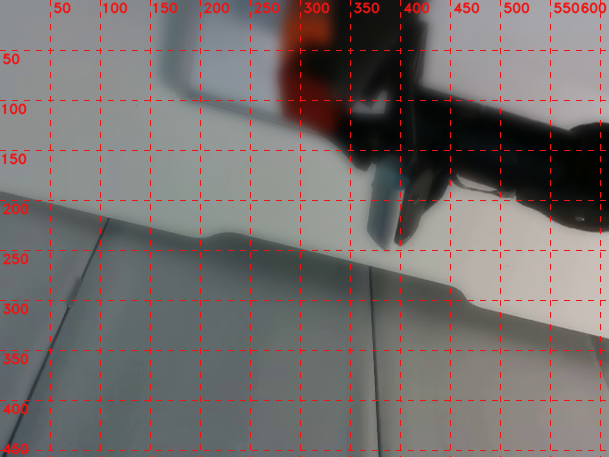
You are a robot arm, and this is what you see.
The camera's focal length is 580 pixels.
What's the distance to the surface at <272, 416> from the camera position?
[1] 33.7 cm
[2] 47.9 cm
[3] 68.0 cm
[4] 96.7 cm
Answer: 3
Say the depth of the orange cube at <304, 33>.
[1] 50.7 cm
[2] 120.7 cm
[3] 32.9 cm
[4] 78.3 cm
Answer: 1
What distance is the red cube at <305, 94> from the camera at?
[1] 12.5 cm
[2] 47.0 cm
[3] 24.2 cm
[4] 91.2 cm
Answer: 2
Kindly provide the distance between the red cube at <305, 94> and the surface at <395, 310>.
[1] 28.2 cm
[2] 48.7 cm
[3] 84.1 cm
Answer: 2
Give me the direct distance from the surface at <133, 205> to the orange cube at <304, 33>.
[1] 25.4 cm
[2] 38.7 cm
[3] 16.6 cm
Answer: 2
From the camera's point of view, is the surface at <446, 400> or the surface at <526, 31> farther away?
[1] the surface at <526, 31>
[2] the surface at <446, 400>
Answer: 2
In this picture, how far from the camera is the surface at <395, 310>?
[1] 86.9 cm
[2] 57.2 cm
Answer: 1
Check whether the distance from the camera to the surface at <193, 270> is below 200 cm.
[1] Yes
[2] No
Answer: 1
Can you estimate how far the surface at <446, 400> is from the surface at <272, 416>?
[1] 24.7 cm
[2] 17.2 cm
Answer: 1
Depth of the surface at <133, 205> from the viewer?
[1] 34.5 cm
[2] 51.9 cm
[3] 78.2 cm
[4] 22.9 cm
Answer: 3
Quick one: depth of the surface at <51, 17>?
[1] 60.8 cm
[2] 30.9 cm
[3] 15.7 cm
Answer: 1
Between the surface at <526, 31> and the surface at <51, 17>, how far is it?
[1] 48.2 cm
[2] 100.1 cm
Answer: 1
